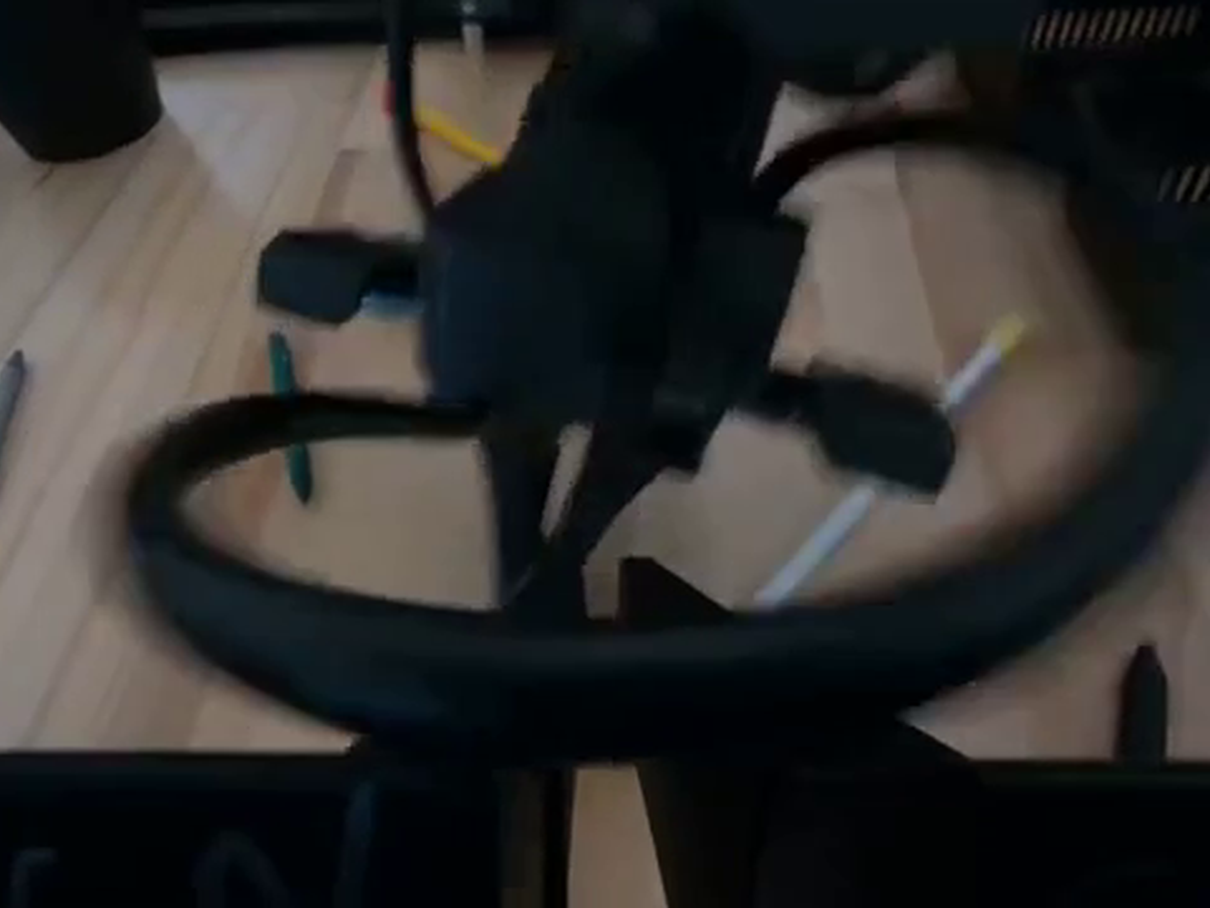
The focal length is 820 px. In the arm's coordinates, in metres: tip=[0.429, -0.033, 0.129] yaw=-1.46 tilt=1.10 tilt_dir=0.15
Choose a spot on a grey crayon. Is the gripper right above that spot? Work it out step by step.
Grey crayon: at (13, 374)
Where the gripper would land: (623, 889)
Offset right in the picture ≈ -0.240 m
Offset up in the picture ≈ 0.197 m
Picture right, in the arm's axes = (cos(yaw), sin(yaw)) = (cos(-1.46), sin(-1.46)) = (0.111, -0.994)
Picture up, in the arm's axes = (-sin(yaw), cos(yaw)) = (0.994, 0.111)
Move = offset right × picture right + offset up × picture up = -0.240 × (0.111, -0.994) + 0.197 × (0.994, 0.111) = (0.169, 0.260) m
New position = tip + move = (0.429, -0.033) + (0.169, 0.260) = (0.598, 0.227) m
Distance to move = √(0.169² + 0.260²) = 0.310 m
Lined up (within 0.02 m)? 0.310 ≥ 0.02, so no
